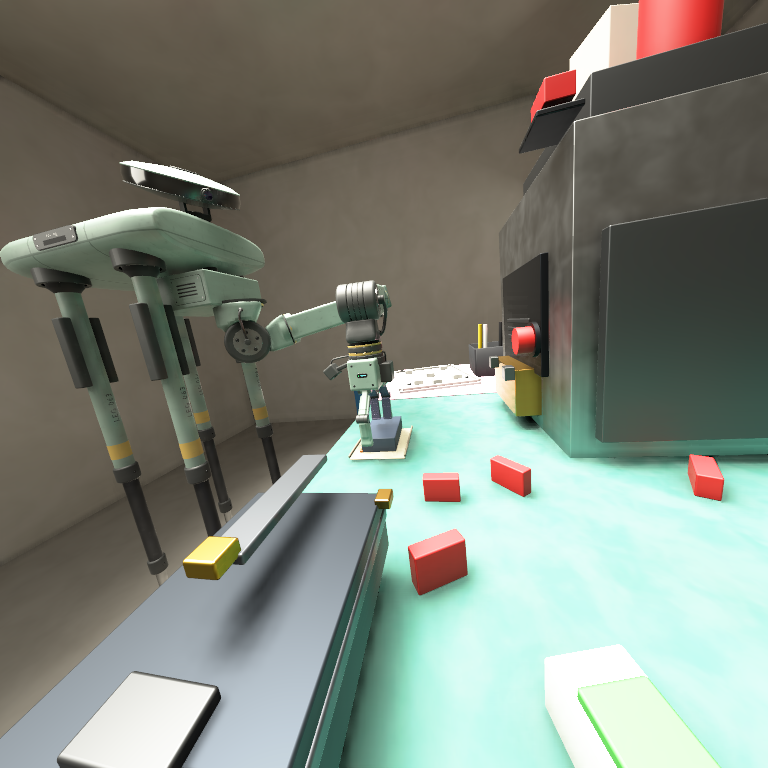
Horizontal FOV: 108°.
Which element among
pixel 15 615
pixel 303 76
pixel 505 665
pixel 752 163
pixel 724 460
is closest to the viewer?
pixel 505 665

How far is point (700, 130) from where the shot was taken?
1.111 ft

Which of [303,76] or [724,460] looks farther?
[303,76]

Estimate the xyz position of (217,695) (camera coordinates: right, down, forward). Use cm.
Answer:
(-7.6, 14.3, 12.6)

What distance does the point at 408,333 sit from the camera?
113.68 inches

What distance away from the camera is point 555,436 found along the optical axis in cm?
50.9

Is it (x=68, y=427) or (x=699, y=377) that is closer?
(x=699, y=377)

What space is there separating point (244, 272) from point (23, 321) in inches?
74.08

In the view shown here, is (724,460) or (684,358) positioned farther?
(724,460)

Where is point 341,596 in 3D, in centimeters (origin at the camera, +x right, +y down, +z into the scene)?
(-2.6, 13.1, 17.0)

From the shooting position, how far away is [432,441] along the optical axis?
1.925 feet

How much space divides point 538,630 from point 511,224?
30.37 inches

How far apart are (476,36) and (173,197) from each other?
2336 millimetres

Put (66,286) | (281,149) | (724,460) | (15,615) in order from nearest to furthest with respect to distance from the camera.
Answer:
(724,460)
(66,286)
(15,615)
(281,149)

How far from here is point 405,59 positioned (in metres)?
1.83

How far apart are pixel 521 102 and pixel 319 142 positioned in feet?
5.74

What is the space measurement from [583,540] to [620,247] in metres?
0.36

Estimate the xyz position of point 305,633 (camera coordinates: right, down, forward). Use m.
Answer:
(-0.043, 0.137, 0.152)

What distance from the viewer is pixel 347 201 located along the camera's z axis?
2.72 meters

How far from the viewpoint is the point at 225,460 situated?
2484 mm

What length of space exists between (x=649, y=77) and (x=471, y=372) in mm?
930

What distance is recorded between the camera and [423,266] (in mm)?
2716

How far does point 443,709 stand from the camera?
0.18 meters
